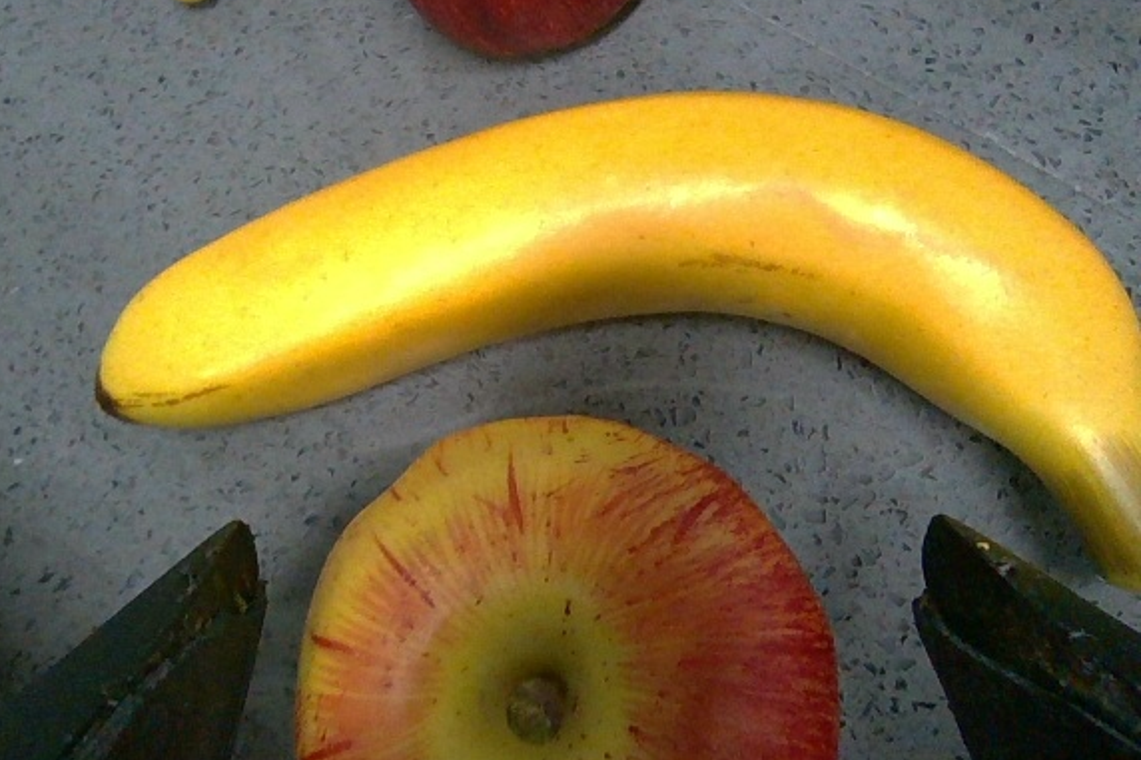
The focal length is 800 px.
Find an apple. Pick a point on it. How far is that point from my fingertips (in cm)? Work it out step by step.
Where the fingertips would meet: at (571, 531), depth ~ 10.2 cm
Apple: at (569, 641), depth ~ 8.7 cm
Ahead = object depth - fingertip depth = 8.7 - 10.2 = -1.5 cm
Right of the fingertips ~ -0.1 cm
Down from the fingertips ~ 0.9 cm
Straight-line distance = sqrt(ahead**2 + right**2 + down**2) = sqrt((-1.5)**2 + (-0.1)**2 + 0.9**2) = 1.8 cm
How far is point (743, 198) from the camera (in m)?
0.133
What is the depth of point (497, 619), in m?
0.088
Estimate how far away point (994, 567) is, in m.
0.085
